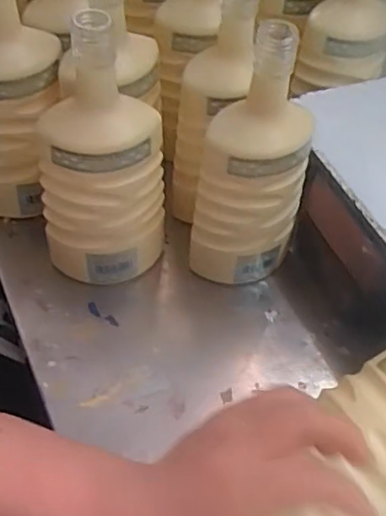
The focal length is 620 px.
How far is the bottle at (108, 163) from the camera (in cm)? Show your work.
Edge pixels: (96, 9), (104, 285)
Physical span ≈ 22.9 cm
Apparent span = sqrt((104 - 96)^2 + (285 - 9)^2) = 276 px
Depth = focal length * physical span / apparent span = 620 * 22.9 / 276 = 51.4 cm
